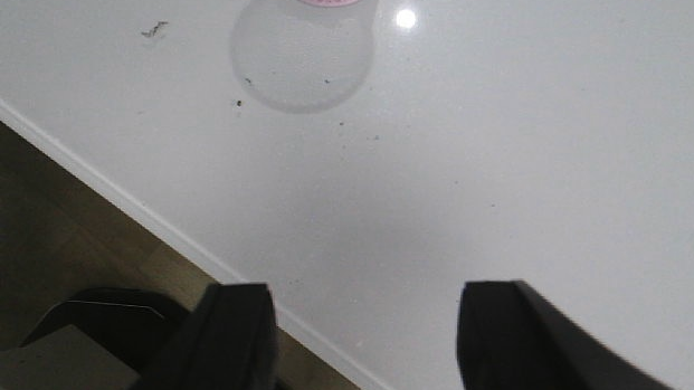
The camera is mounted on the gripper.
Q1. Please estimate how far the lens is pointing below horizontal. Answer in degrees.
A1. 75 deg.

